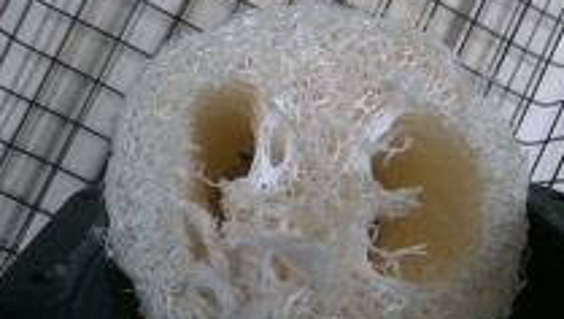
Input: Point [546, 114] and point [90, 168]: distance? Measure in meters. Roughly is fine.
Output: 0.14
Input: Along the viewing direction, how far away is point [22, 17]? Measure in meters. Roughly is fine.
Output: 0.16
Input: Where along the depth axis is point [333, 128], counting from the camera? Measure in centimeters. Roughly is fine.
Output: 8
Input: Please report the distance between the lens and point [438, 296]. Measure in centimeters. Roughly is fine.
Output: 8
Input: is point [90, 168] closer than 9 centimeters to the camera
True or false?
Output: false
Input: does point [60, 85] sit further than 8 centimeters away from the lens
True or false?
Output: true
